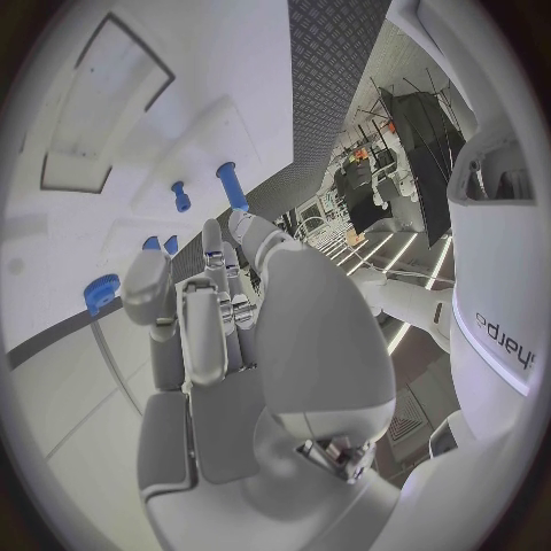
Question: The spot at (363, 274) is further than the spot at (299, 147) by how much?
Answer: 22.7 cm

Question: How far off is the spot at (140, 233) from whoever took this picture?
Answer: 13.2 cm

Question: Is the spot at (235, 192) further away from the camera than the spot at (164, 149)?
Answer: yes

